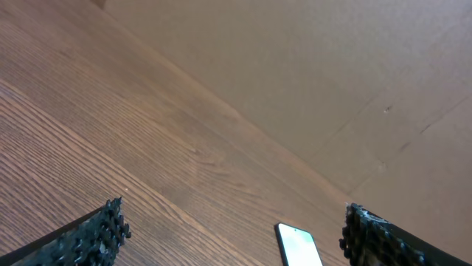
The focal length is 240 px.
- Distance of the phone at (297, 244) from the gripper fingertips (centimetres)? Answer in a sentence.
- Distance from the claw tips to the phone at (297, 244) is estimated at 31.2 centimeters.
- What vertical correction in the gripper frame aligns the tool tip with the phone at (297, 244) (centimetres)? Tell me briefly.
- It's 23.8 centimeters down.
